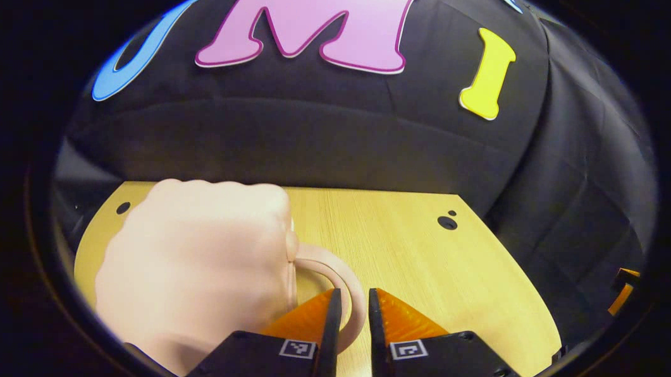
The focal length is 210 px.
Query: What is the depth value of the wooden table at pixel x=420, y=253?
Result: about 37.4 cm
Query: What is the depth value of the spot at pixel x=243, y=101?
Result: about 31.2 cm
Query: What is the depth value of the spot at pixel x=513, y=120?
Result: about 40.0 cm
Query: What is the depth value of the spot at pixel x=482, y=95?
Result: about 35.1 cm
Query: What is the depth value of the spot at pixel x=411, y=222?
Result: about 45.4 cm
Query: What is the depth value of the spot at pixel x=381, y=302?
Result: about 10.7 cm
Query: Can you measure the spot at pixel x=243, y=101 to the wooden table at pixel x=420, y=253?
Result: about 47.7 cm
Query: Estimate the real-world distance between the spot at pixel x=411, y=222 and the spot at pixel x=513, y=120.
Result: about 48.0 cm
